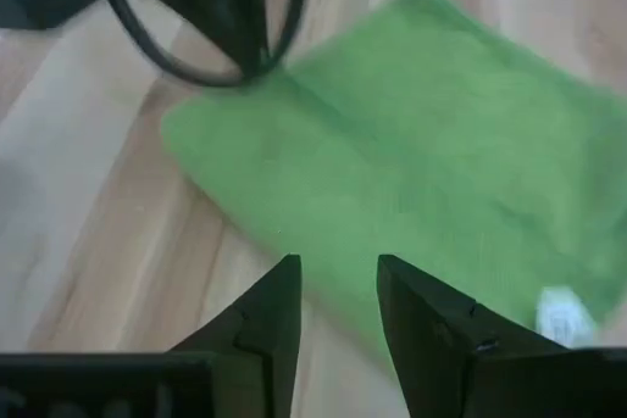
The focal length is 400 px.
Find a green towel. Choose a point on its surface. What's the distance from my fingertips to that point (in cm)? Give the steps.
Where the fingertips would meet: pixel (339, 268), depth ~ 10.9 cm
Green towel: pixel (423, 149), depth ~ 21.8 cm
Forward = object depth - fingertip depth = 21.8 - 10.9 = 10.9 cm
Right of the fingertips ~ 5.7 cm
Down from the fingertips ~ -4.7 cm
Distance = sqrt(forward**2 + right**2 + down**2) = sqrt(10.9**2 + 5.7**2 + (-4.7)**2) = 13.2 cm
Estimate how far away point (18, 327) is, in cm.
18.7
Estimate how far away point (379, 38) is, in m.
0.263
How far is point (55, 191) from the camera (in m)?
0.223
